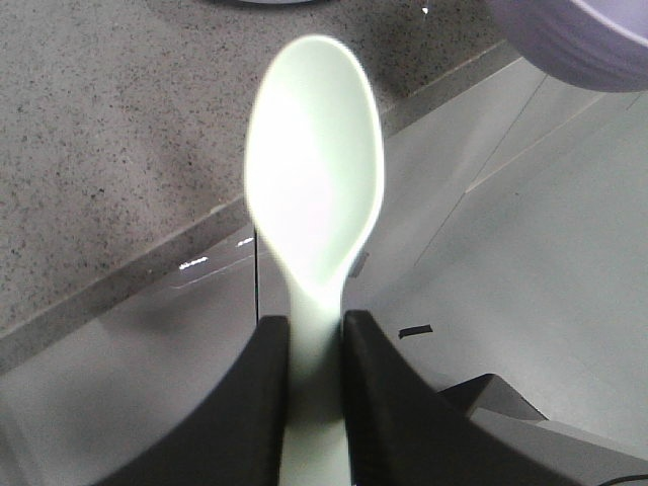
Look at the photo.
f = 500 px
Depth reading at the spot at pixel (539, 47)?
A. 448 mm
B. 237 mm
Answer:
B
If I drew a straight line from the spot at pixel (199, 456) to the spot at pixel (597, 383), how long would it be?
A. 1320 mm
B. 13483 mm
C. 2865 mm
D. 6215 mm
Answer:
A
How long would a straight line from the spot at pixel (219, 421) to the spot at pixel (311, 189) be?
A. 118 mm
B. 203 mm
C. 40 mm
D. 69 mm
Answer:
D
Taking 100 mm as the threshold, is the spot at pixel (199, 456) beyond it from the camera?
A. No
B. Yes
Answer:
A
